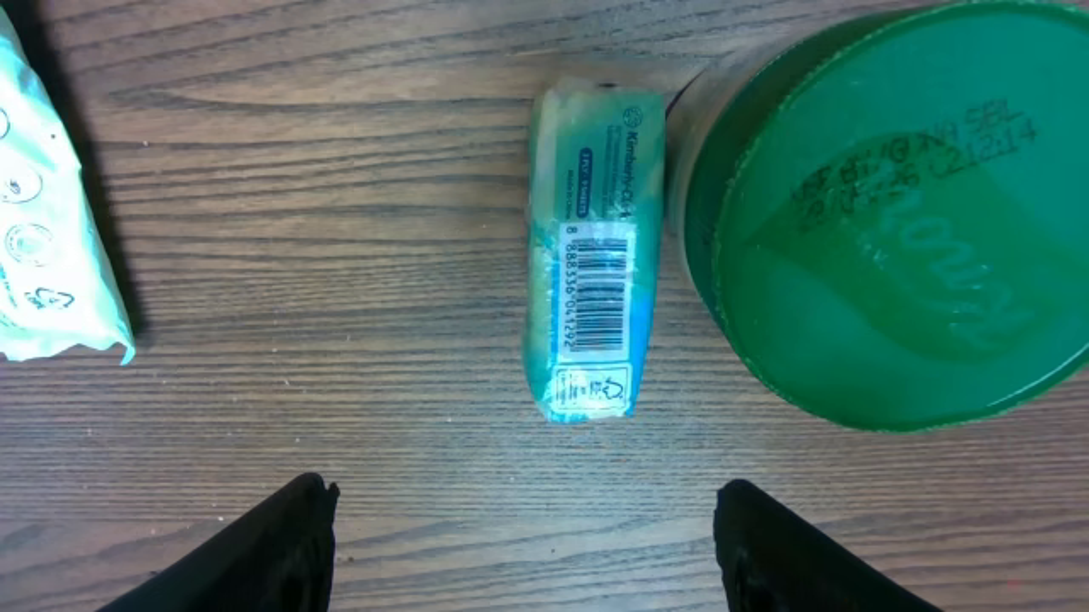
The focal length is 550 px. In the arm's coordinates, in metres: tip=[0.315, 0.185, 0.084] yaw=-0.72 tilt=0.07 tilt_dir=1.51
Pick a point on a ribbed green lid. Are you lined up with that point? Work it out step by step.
Ribbed green lid: at (887, 218)
Where the gripper would land: (546, 395)
Offset right in the image ~ 0.053 m
Offset up in the image ~ 0.049 m
Image right, in the arm's axes = (cos(yaw), sin(yaw)) = (cos(-0.72), sin(-0.72)) = (0.752, -0.659)
Image up, in the arm's axes = (-sin(yaw), cos(yaw)) = (0.659, 0.752)
Move = offset right * image right + offset up * image up = 0.053 * (0.752, -0.659) + 0.049 * (0.659, 0.752) = (0.072, 0.002) m
Target = tip + move = (0.315, 0.185) + (0.072, 0.002) = (0.387, 0.187) m
Length of the move = sqrt(0.072**2 + 0.002**2) = 0.072 m
Lined up (within 0.02 m)? 0.072 >= 0.02, so no
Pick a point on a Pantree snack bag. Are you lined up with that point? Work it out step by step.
Pantree snack bag: at (62, 311)
Where the gripper would land: (546, 395)
Offset right in the image ~ -0.154 m
Offset up in the image ~ 0.002 m
Image right, in the arm's axes = (cos(yaw), sin(yaw)) = (cos(-0.72), sin(-0.72)) = (0.752, -0.659)
Image up, in the arm's axes = (-sin(yaw), cos(yaw)) = (0.659, 0.752)
Move = offset right * image right + offset up * image up = -0.154 * (0.752, -0.659) + 0.002 * (0.659, 0.752) = (-0.114, 0.103) m
Target = tip + move = (0.315, 0.185) + (-0.114, 0.103) = (0.201, 0.288) m
Length of the move = sqrt((-0.114)**2 + 0.103**2) = 0.154 m
Lined up (within 0.02 m)? 0.154 >= 0.02, so no
